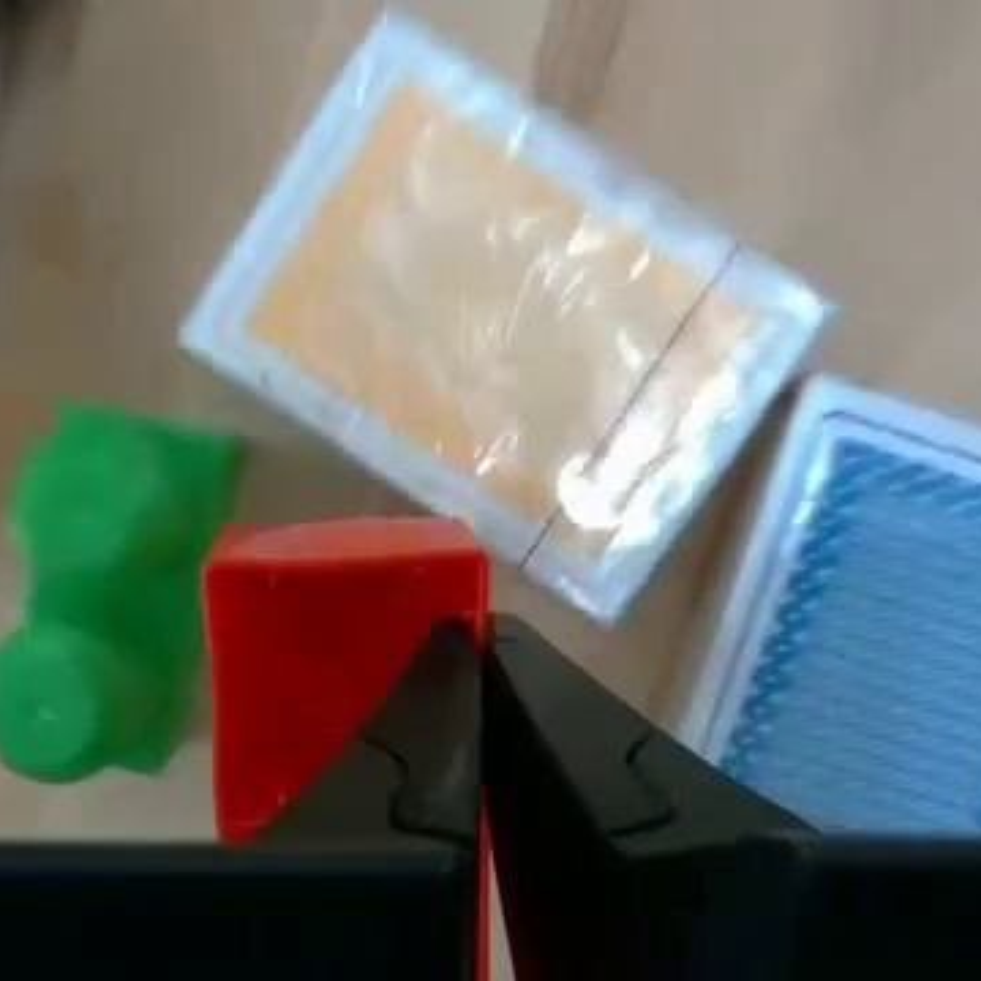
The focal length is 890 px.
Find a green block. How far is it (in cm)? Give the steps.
Location: (96, 622)
Opposite edges: (68, 782), (141, 416)
Apparent size = √((141 - 68)² + (782 - 416)²) = 373 px
True size ≈ 6.0 cm
Depth = focal length × true size / apparent size = 890 × 6.0 / 373 = 14.3 cm
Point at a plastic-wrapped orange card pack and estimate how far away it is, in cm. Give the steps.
Location: (497, 314)
Opposite edges: (278, 170), (725, 468)
Apparent size = √((725 - 278)² + (468 - 170)²) = 537 px
True size ≈ 9.2 cm
Depth = focal length × true size / apparent size = 890 × 9.2 / 537 = 15.2 cm
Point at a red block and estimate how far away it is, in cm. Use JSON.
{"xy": [328, 655], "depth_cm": 10.1}
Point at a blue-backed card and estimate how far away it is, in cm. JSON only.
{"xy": [944, 641], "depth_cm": 14.9}
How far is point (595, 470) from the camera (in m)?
0.152
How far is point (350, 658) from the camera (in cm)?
10.1
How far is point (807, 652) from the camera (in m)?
0.150
